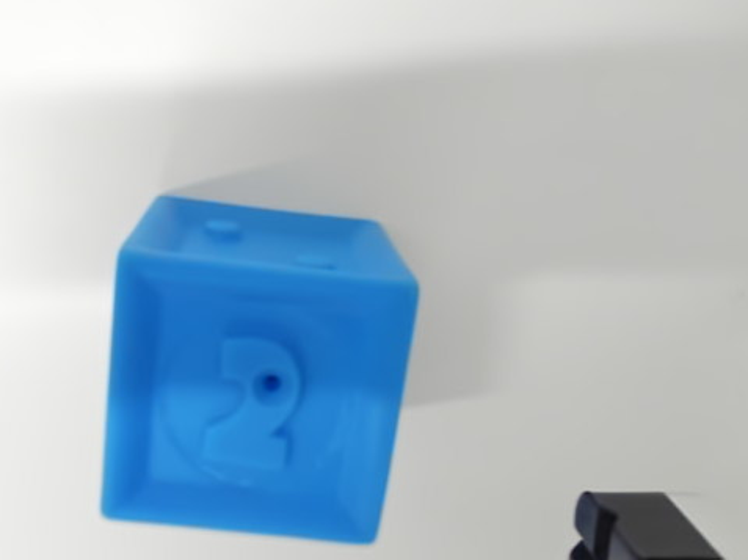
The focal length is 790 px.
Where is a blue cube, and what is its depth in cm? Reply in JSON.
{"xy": [264, 327], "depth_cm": 14.3}
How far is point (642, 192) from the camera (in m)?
0.185
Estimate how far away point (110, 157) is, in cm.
18.3
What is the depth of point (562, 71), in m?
0.177
